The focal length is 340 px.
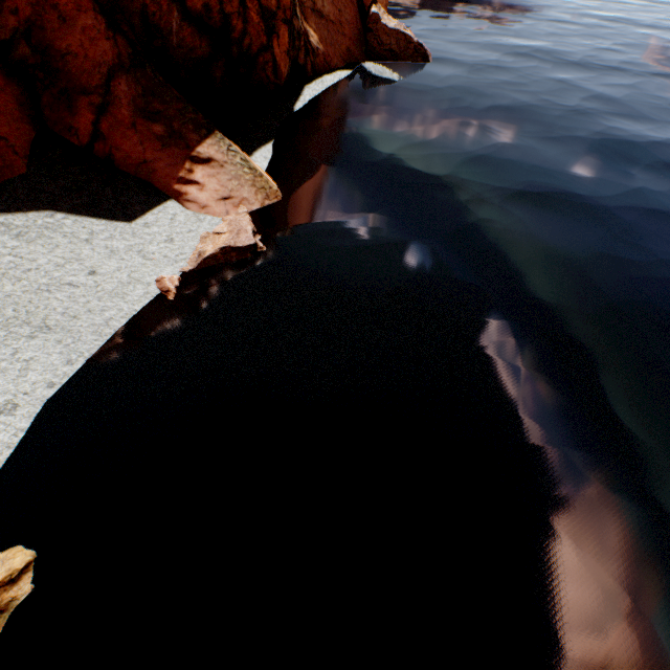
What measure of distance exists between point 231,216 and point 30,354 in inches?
283

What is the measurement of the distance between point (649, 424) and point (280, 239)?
11.4 meters

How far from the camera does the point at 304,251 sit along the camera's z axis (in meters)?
11.2

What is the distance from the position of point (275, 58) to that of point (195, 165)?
10471 millimetres

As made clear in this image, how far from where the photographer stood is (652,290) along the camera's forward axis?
11125 millimetres

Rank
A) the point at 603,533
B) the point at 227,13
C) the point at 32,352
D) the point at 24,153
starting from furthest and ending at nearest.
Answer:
1. the point at 227,13
2. the point at 24,153
3. the point at 32,352
4. the point at 603,533

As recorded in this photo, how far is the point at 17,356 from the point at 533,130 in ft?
81.5

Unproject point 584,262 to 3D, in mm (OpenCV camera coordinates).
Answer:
(8816, -2569, 11828)

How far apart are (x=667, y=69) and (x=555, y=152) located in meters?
25.4

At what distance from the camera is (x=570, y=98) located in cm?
2273

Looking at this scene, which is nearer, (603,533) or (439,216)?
(603,533)

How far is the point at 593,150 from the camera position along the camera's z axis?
17.8 m

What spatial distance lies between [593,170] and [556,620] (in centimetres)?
1891

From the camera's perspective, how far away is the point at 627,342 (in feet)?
31.7

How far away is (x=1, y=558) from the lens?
5.56 metres

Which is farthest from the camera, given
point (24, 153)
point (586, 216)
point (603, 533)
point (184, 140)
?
point (586, 216)

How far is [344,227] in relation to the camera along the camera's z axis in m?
12.2

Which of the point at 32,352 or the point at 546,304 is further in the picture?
the point at 546,304

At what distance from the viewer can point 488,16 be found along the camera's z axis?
130 feet

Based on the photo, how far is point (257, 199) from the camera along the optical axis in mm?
12586

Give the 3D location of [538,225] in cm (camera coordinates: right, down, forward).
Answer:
(795, -427, 1308)

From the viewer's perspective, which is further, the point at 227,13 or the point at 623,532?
the point at 227,13

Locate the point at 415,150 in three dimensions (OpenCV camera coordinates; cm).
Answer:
(390, -901, 1633)
